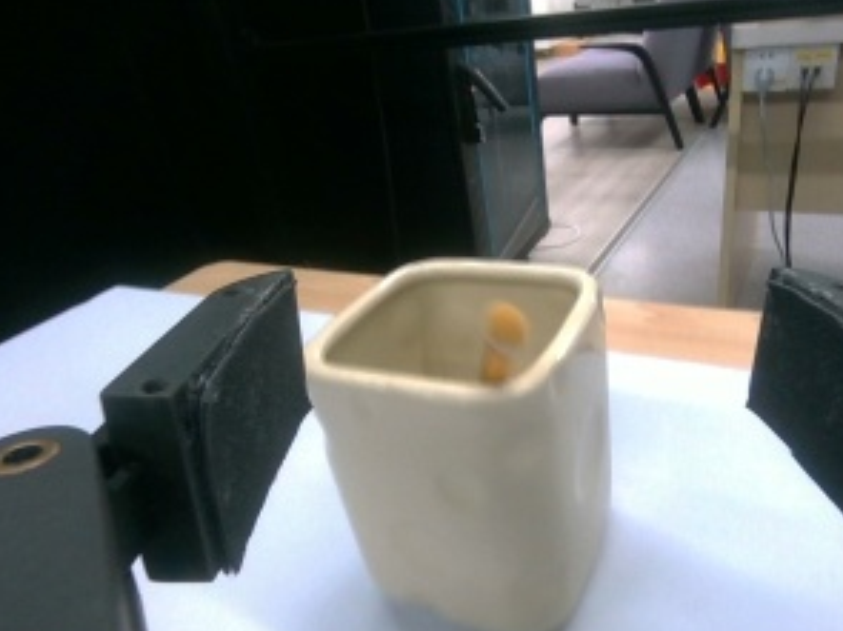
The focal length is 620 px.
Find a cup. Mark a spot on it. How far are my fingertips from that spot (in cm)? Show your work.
Where the fingertips would meet: pixel (534, 361), depth ≈ 11.2 cm
Cup: pixel (470, 461), depth ≈ 17.0 cm
Ahead = object depth − fingertip depth = 17.0 − 11.2 = 5.8 cm
Right of the fingertips ≈ -1.3 cm
Down from the fingertips ≈ 3.1 cm
Total distance = √(ahead² + right² + down²) = √(5.8² + (-1.3)² + 3.1²) = 6.7 cm
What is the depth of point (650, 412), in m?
0.31
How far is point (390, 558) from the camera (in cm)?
21.5
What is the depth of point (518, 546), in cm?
18.4
